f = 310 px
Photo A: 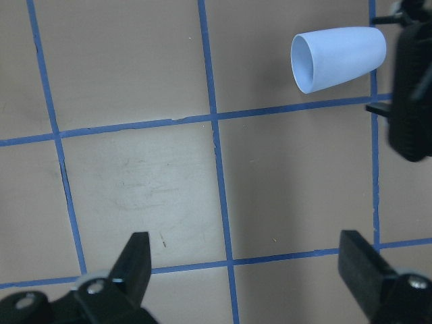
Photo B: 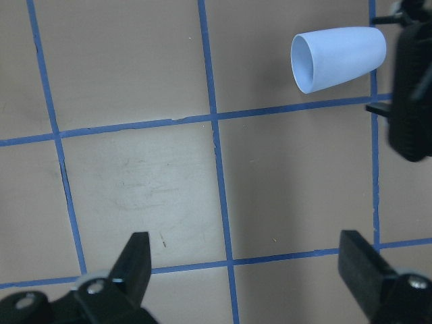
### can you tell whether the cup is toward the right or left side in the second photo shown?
Right.

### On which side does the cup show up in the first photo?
Right.

